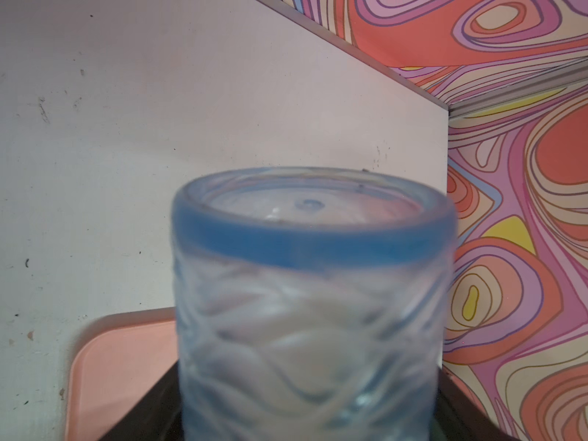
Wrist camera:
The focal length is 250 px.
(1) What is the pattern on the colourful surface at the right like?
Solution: It has swirling, wavy bands and rounded shapes in many colours with dark outlines.
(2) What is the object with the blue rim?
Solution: A cup or tumbler
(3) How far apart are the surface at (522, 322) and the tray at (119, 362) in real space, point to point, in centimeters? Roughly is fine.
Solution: 81 centimeters.
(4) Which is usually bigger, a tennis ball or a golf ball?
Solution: A tennis ball
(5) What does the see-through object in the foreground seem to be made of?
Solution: Clear plastic or glass
